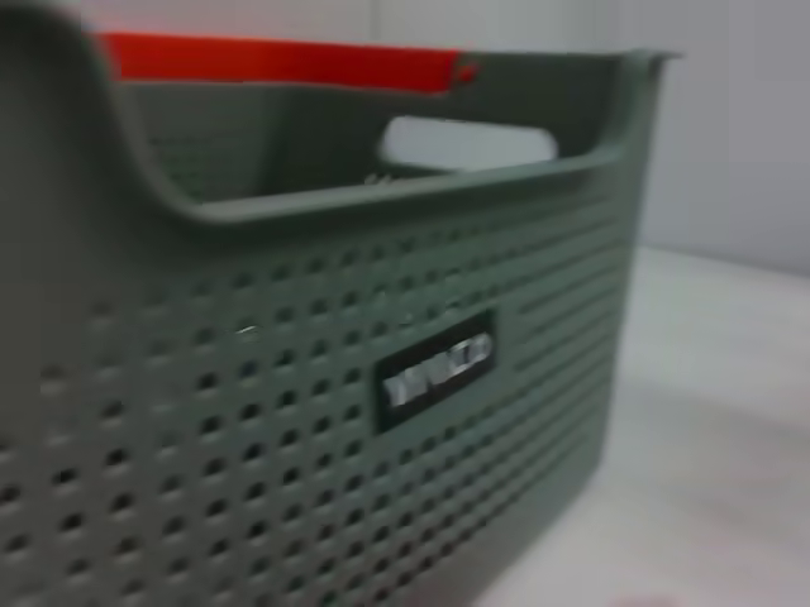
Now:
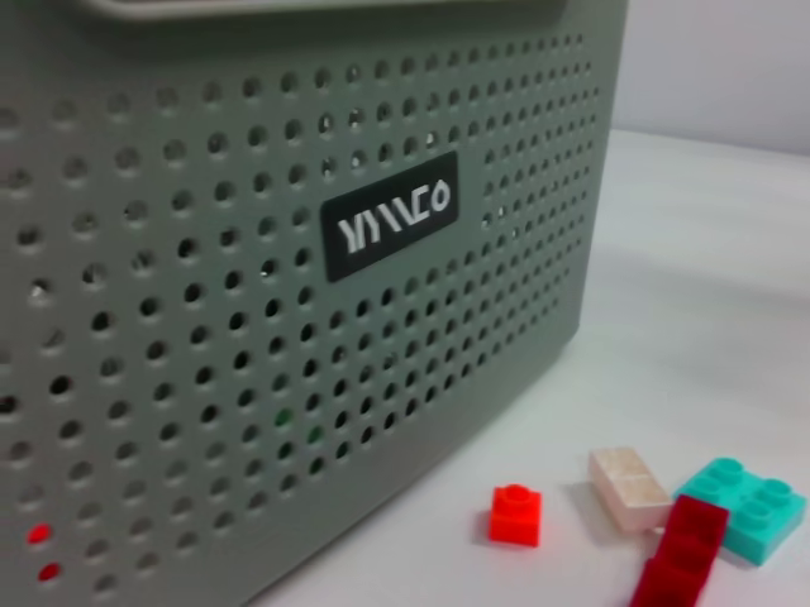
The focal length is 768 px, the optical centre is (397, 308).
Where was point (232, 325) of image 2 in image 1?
[285, 481]
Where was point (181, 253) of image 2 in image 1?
[245, 417]
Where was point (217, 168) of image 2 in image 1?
[281, 339]
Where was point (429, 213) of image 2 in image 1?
[470, 364]
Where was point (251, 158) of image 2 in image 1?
[311, 327]
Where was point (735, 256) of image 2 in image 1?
[758, 383]
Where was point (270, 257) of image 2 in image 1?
[323, 415]
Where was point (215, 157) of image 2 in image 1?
[280, 329]
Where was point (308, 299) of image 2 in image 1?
[355, 451]
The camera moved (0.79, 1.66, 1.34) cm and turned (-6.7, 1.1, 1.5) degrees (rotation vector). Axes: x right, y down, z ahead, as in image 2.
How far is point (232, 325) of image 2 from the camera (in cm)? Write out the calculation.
Match in image 1: (285, 481)
Lens distortion: small
Without the rotation = (285, 481) rotated by (6.7, -1.1, -1.5) degrees = (276, 392)
Shift in y = 392 - 325 = 67 px
Pixels from centre = 392 - 308 = 84 px
Depth = (focal length · move down - pixels from centre · move ahead) / shift = (768 · 1.66 - 84 · 1.34) / 67 = (1274.88 - 112.56) / 67 = 1162.32 / 67 = 17.3 cm
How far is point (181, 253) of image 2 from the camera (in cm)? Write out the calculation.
Match in image 1: (245, 417)
Lens distortion: small
Without the rotation = (245, 417) rotated by (6.7, -1.1, -1.5) degrees = (233, 331)
Shift in y = 331 - 253 = 78 px
Pixels from centre = 331 - 308 = 23 px
Depth = (focal length · move down - pixels from centre · move ahead) / shift = (768 · 1.66 - 23 · 1.34) / 78 = (1274.88 - 30.82) / 78 = 1244.06 / 78 = 15.9 cm
